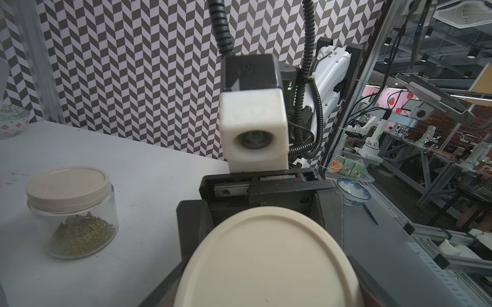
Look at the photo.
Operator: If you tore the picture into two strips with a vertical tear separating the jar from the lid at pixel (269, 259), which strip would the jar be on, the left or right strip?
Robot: Left.
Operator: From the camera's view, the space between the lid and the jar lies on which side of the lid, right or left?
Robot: Left.
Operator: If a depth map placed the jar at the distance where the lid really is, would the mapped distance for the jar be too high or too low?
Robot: Too low.
